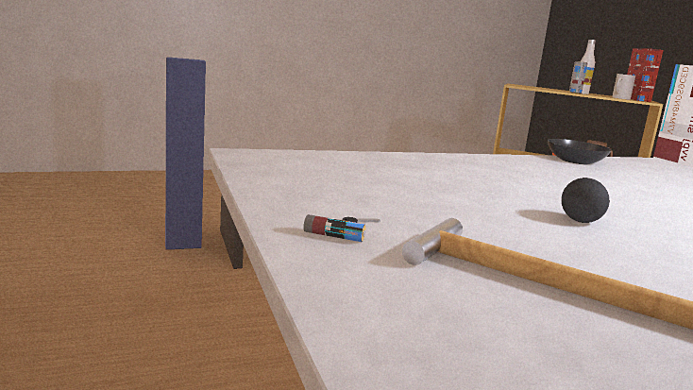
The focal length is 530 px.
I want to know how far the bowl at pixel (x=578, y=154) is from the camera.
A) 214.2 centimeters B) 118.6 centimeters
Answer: B)
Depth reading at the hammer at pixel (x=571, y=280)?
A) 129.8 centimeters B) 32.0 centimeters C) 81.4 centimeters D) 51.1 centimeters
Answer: D)
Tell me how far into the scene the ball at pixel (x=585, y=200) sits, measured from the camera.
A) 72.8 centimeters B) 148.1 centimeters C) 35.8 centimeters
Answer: A)
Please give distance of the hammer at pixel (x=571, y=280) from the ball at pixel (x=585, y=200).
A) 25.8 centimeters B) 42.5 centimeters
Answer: A)
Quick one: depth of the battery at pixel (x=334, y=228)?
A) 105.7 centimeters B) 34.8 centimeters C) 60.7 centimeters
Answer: C)
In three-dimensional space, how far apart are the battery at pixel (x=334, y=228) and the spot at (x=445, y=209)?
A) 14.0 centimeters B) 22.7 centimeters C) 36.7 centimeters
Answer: B)
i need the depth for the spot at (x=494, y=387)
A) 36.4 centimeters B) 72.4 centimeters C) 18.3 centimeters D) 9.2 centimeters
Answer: A)
